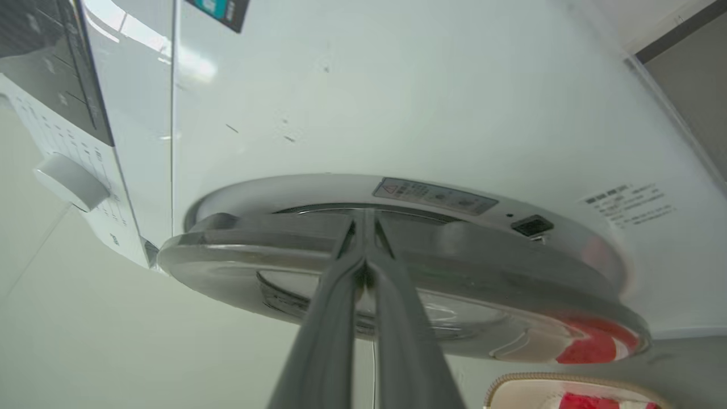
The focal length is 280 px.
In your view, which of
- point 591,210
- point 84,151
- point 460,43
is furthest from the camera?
point 84,151

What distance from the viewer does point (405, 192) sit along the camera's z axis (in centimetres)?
18.1

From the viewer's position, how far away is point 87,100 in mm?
162

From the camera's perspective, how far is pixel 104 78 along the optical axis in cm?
14.5

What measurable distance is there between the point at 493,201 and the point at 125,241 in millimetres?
433

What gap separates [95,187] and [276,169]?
19.5cm

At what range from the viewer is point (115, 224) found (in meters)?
0.320

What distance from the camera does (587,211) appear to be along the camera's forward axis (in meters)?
0.168

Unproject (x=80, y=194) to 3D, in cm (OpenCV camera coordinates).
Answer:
(-24.6, -0.7, 23.7)

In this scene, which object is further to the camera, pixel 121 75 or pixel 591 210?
pixel 591 210

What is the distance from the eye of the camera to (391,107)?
130 millimetres

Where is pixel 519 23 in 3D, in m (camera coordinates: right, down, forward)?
(0.056, -0.063, 0.096)

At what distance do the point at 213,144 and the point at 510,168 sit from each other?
6.85 inches

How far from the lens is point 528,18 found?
9.5 centimetres

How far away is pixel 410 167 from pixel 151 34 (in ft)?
0.455

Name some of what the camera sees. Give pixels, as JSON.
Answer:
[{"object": "door", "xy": [483, 267]}]

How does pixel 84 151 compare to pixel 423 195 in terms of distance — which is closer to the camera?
pixel 423 195

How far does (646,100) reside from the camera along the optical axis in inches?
4.38
